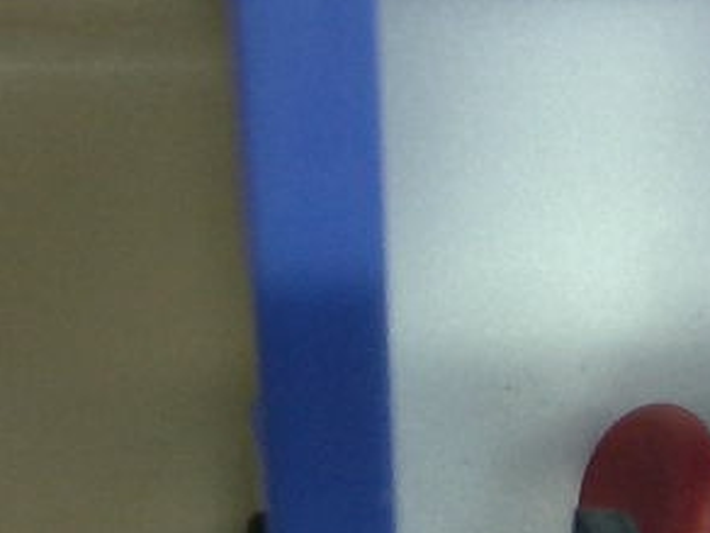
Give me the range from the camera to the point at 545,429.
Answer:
253 millimeters
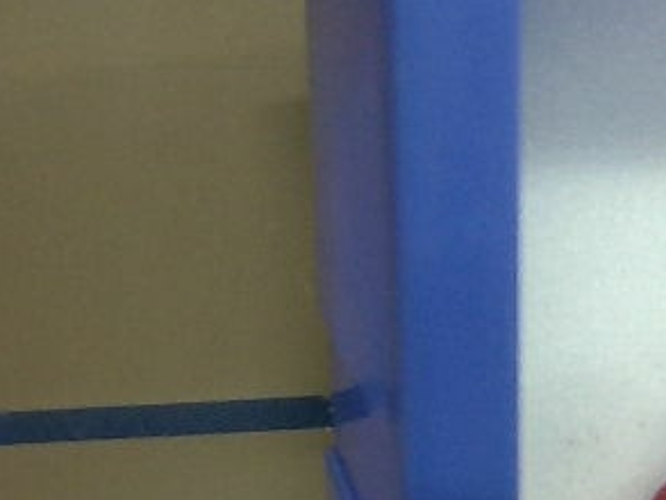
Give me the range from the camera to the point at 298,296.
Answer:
306 millimeters
